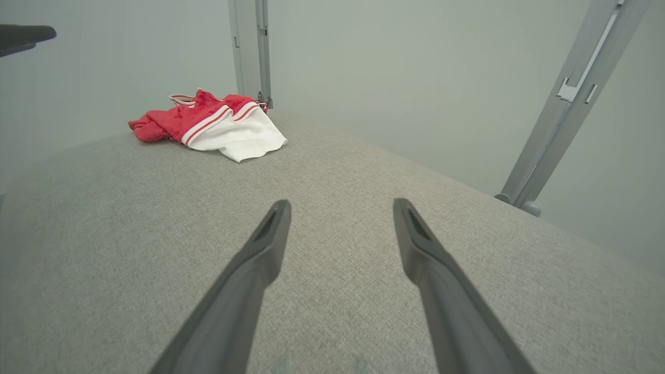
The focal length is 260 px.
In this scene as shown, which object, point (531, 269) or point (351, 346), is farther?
point (531, 269)

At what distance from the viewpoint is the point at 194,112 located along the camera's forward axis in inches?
14.99

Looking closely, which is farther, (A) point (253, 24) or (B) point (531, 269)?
(A) point (253, 24)

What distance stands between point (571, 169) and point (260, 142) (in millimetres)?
562

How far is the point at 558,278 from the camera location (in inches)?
8.45

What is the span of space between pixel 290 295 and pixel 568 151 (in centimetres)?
56.5

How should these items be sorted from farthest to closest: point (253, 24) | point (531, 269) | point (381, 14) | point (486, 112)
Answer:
point (253, 24)
point (381, 14)
point (486, 112)
point (531, 269)

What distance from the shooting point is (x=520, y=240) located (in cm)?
25.4

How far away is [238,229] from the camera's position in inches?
9.26

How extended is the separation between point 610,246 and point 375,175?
0.49 metres

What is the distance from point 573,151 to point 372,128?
0.44m

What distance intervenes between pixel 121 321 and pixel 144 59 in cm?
79.2

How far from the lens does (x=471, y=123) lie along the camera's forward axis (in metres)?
0.56

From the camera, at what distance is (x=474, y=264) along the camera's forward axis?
22.0cm

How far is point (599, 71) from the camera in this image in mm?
406

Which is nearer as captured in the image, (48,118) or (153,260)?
(153,260)

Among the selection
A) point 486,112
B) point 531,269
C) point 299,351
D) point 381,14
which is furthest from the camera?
point 381,14

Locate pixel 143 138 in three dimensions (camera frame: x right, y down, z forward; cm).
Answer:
(-27.2, -7.0, 36.3)

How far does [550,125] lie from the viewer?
0.47m

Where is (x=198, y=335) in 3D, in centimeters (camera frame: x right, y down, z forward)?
(-3.0, 3.3, 5.6)

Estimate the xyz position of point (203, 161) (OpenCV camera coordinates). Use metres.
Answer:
(-0.168, -0.034, 0.333)

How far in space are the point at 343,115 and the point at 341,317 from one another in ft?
2.28

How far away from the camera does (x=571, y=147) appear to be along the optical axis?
46.0cm
